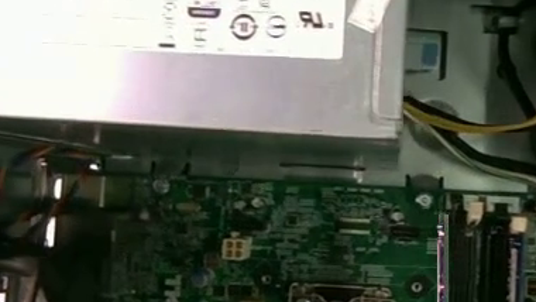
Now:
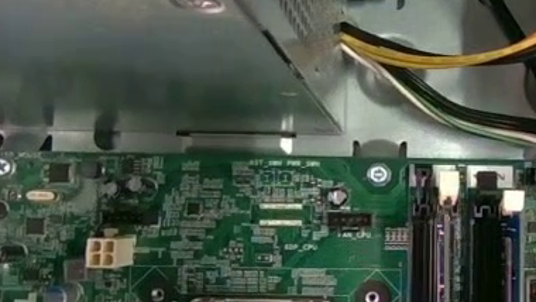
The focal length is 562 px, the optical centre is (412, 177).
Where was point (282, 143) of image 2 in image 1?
[355, 174]
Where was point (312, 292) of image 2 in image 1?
[375, 282]
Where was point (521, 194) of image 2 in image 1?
[524, 219]
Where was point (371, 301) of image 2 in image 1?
[416, 289]
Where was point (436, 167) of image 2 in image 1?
[465, 196]
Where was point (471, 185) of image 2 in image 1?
[489, 210]
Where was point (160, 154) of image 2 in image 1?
[269, 180]
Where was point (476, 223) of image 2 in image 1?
[491, 238]
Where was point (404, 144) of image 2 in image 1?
[442, 178]
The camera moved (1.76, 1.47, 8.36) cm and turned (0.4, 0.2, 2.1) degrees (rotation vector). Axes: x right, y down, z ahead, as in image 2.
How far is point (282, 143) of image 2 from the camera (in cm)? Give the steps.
Same point in image 1: (355, 174)
Lens distortion: small
Without the rotation = (355, 174) rotated by (-0.4, -0.2, -2.1) degrees = (353, 180)
Disparity in x = 353 - 282 = 71 px
Pixels from centre = 353 - 412 = -59 px
Depth = (focal length · move right - pixels from centre · move ahead) / disparity = (562 · 1.76 - (-59) · 8.36) / 71 = (989.12 - (-493.24)) / 71 = 1482.36 / 71 = 20.9 cm
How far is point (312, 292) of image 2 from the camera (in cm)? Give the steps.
Same point in image 1: (375, 282)
Lens distortion: small
Without the rotation = (375, 282) rotated by (-0.4, -0.2, -2.1) degrees = (377, 287)
Disparity in x = 377 - 312 = 65 px
Pixels from centre = 377 - 412 = -35 px
Depth = (focal length · move right - pixels from centre · move ahead) / disparity = (562 · 1.76 - (-35) · 8.36) / 65 = (989.12 - (-292.6)) / 65 = 1281.72 / 65 = 19.7 cm
